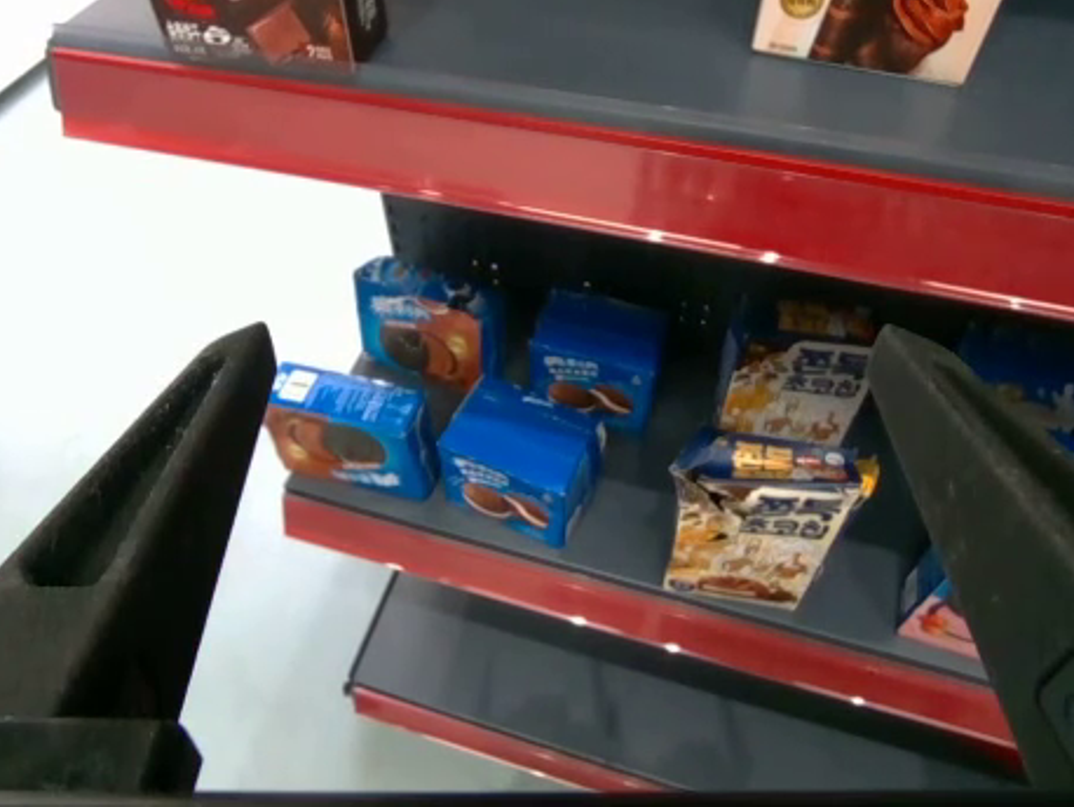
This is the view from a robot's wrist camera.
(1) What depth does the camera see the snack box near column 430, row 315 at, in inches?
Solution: Close to 26.8 inches.
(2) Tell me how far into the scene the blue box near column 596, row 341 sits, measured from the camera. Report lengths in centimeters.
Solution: About 66.0 centimeters.
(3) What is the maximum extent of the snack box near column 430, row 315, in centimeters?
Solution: I'd say 14.1 centimeters.
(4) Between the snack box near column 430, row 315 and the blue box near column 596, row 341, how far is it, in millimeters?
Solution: Just about 149 millimeters.
